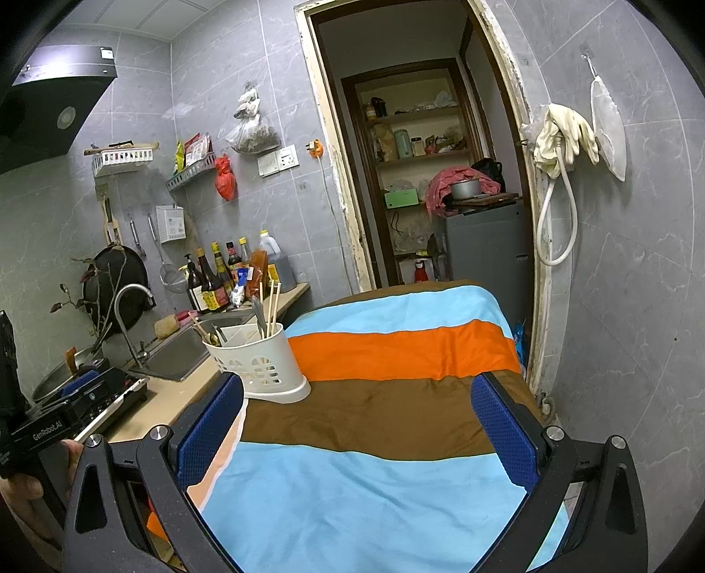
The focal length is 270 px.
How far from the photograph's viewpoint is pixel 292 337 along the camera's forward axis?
2.045ft

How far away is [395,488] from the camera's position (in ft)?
0.783

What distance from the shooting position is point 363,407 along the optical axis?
0.382 metres

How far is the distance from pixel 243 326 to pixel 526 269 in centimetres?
135.3

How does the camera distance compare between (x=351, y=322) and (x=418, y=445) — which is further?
(x=351, y=322)

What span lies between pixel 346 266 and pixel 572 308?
93.1 centimetres

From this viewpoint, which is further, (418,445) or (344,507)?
(418,445)

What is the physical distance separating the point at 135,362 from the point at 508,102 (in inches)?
63.41

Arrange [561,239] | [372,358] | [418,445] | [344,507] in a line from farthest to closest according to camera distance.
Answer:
[561,239]
[372,358]
[418,445]
[344,507]

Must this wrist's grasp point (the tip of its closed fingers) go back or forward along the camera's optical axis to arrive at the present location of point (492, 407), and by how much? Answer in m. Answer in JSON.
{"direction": "back", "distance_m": 0.042}

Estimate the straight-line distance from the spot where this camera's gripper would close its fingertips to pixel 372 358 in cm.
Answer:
38.2

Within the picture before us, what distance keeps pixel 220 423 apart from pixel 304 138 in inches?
40.06

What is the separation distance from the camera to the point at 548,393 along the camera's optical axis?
3.385 ft

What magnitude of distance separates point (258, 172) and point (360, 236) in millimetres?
489

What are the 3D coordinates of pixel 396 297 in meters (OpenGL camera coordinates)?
(0.109, 0.000, -0.690)

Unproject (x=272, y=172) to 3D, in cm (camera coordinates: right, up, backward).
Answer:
(-31.8, 48.5, -93.8)

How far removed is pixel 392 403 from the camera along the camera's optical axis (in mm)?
378

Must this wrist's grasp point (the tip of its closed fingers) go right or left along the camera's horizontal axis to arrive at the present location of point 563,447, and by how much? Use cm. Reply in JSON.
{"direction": "right", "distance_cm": 6.2}

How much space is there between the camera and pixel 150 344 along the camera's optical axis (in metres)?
0.829

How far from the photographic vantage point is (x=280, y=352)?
0.406 metres

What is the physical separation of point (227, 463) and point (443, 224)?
1308 millimetres

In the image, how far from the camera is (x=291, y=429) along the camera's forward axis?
36.1 centimetres

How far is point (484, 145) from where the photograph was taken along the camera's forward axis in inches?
65.02

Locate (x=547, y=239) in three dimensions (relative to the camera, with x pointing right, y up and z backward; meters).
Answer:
(0.708, 0.212, -0.796)

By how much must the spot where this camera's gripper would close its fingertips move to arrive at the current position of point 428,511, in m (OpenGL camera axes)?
(0.074, -0.179, -0.073)

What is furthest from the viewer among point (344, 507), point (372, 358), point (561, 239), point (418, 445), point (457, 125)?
point (457, 125)

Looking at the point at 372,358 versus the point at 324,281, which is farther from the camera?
the point at 324,281
